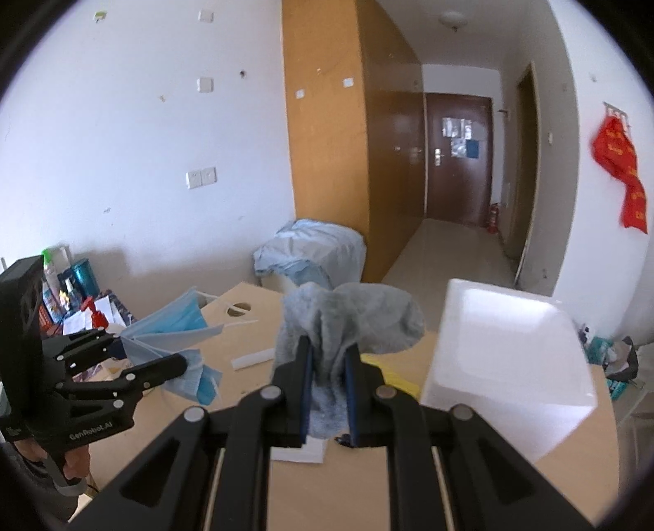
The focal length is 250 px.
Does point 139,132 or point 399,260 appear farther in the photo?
point 399,260

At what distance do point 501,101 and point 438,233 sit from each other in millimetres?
2276

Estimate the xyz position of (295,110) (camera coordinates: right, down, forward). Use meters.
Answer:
(-0.215, -1.064, 1.493)

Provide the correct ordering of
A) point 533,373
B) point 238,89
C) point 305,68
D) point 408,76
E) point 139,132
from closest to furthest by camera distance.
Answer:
point 533,373, point 139,132, point 238,89, point 305,68, point 408,76

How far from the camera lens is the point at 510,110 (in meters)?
1.973

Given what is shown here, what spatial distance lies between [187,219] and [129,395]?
1.193 metres

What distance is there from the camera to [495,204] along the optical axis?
9.865ft

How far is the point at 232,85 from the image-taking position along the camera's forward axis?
3.609ft

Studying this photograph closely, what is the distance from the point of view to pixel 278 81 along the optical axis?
1372mm

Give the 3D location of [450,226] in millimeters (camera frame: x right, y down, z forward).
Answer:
(1803, -591, 3365)

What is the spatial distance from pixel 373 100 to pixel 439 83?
246.8 centimetres

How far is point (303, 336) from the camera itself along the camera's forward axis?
10.4 centimetres

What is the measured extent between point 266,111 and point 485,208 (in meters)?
3.262

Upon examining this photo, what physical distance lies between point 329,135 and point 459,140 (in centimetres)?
260.0

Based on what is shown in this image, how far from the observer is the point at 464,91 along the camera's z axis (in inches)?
101.55

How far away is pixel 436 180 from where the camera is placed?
11.133ft

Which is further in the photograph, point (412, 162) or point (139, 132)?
point (412, 162)

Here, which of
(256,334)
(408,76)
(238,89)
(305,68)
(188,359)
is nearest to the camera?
(188,359)

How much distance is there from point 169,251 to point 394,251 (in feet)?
6.102

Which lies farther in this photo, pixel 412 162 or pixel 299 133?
pixel 412 162

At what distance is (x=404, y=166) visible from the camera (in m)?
2.214

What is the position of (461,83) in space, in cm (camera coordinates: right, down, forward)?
(190.8, -265.6, 253.8)

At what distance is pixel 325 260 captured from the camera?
1368mm
